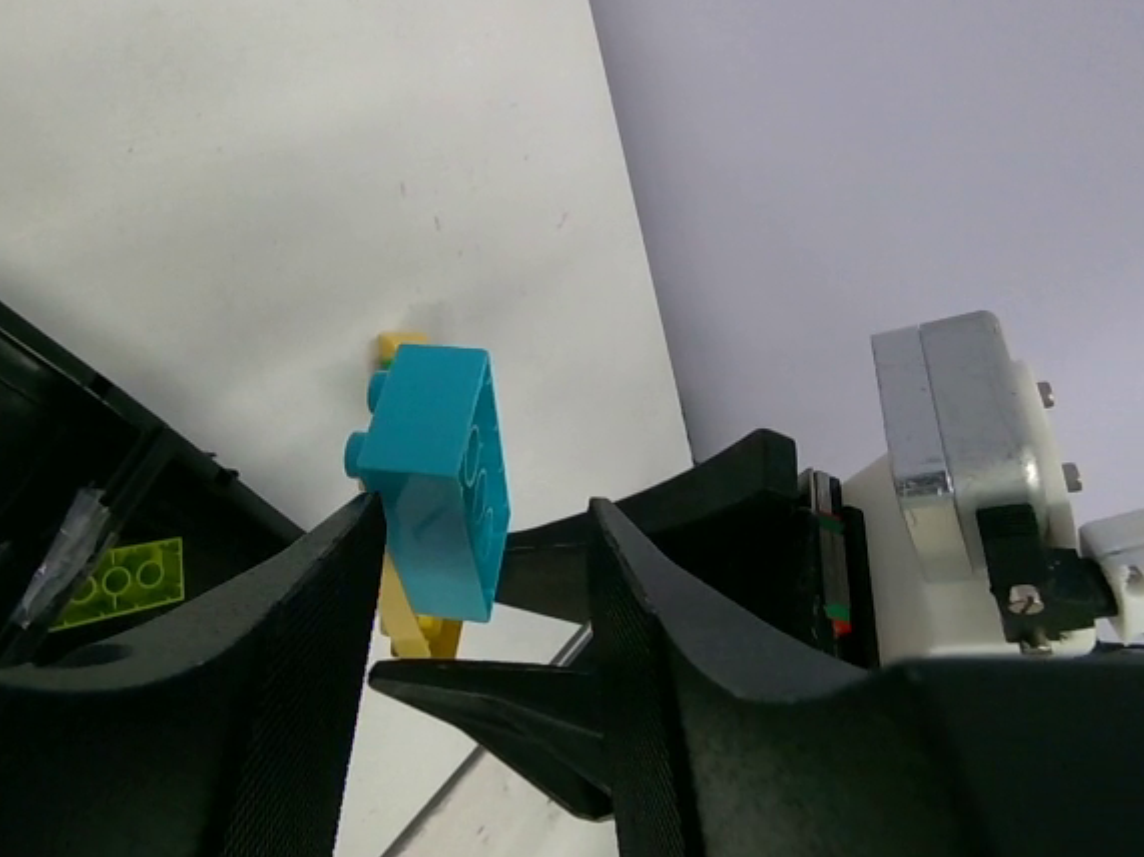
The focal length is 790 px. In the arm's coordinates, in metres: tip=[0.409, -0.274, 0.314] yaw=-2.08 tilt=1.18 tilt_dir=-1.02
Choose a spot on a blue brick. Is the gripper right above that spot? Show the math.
Blue brick: at (443, 479)
Where the gripper would land: (475, 506)
Offset right in the picture ≈ -0.015 m
Offset up in the picture ≈ 0.006 m
Picture right, in the arm's axes = (cos(yaw), sin(yaw)) = (cos(-2.08), sin(-2.08)) = (-0.487, -0.873)
Picture up, in the arm's axes = (-sin(yaw), cos(yaw)) = (0.873, -0.487)
Move = offset right × picture right + offset up × picture up = -0.015 × (-0.487, -0.873) + 0.006 × (0.873, -0.487) = (0.013, 0.010) m
Target = tip + move = (0.409, -0.274) + (0.013, 0.010) = (0.422, -0.264) m
Length of the move = √(0.013² + 0.010²) = 0.016 m
Lined up (within 0.02 m)? 0.016 < 0.02, so yes
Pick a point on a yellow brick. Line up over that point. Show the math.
Yellow brick: at (413, 631)
Where the gripper would land: (475, 506)
Offset right in the picture ≈ 0.021 m, ignoring height (the point only appears left of the landing spot because of the viewpoint)
Offset up in the picture ≈ -0.033 m
Picture right, in the arm's axes = (cos(yaw), sin(yaw)) = (cos(-2.08), sin(-2.08)) = (-0.487, -0.873)
Picture up, in the arm's axes = (-sin(yaw), cos(yaw)) = (0.873, -0.487)
Move = offset right × picture right + offset up × picture up = 0.021 × (-0.487, -0.873) + (-0.033) × (0.873, -0.487) = (-0.039, -0.002) m
Target = tip + move = (0.409, -0.274) + (-0.039, -0.002) = (0.370, -0.276) m
Length of the move = √((-0.039)² + (-0.002)²) = 0.039 m
Already lined up (within 0.02 m)? 0.039 ≥ 0.02, so no
